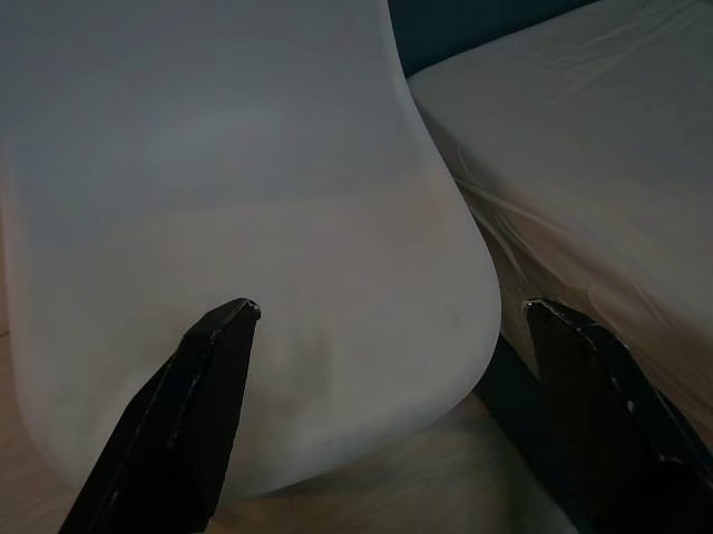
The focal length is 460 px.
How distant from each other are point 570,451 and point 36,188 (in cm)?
47.8

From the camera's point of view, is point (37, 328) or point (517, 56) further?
point (517, 56)

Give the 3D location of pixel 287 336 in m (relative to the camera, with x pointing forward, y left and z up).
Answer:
(0.416, 0.068, -0.065)

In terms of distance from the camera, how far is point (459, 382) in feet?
1.37

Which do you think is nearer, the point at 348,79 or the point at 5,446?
the point at 348,79

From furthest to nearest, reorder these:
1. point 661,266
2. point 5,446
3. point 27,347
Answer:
point 5,446 > point 661,266 > point 27,347

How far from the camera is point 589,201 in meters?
0.52

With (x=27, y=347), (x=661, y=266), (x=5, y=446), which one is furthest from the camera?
(x=5, y=446)

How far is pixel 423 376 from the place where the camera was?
16.18 inches

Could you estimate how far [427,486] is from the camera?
786 mm

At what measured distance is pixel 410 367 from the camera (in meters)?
0.41

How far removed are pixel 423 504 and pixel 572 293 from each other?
18.99 inches

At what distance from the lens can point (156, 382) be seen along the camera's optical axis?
0.251ft

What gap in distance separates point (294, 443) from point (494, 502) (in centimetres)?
56.0

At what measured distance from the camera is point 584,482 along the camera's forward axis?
0.263 ft

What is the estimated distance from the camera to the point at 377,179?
504 mm

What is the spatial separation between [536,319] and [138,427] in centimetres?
8.4

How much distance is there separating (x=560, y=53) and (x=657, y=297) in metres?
0.53

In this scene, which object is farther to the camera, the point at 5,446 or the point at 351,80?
the point at 5,446

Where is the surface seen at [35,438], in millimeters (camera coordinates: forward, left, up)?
(344, 250, -132)

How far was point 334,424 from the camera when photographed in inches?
15.23

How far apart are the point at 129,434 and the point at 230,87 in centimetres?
47.6

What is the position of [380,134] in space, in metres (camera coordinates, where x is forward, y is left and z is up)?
(0.510, -0.021, 0.149)
